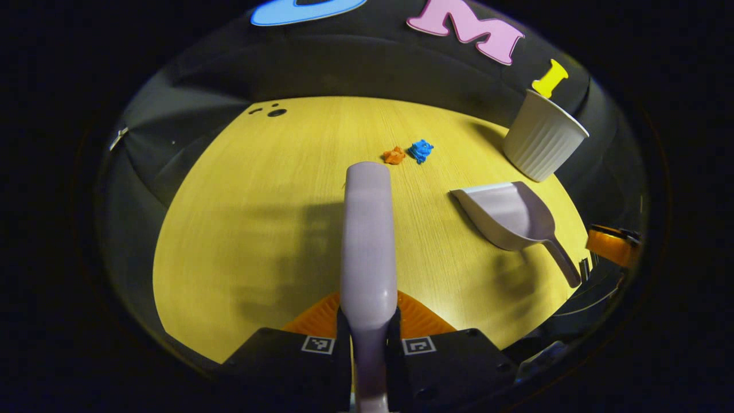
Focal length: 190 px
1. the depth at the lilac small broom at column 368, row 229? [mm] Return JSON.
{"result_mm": 121}
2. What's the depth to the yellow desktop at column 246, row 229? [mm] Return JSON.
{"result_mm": 207}
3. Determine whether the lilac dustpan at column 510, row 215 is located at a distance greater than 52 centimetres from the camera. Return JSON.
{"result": false}
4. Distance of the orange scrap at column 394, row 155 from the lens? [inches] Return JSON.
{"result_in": 11.6}
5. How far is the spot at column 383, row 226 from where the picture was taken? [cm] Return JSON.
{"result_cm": 12.3}
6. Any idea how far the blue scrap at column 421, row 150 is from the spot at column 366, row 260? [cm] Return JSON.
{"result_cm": 27.4}
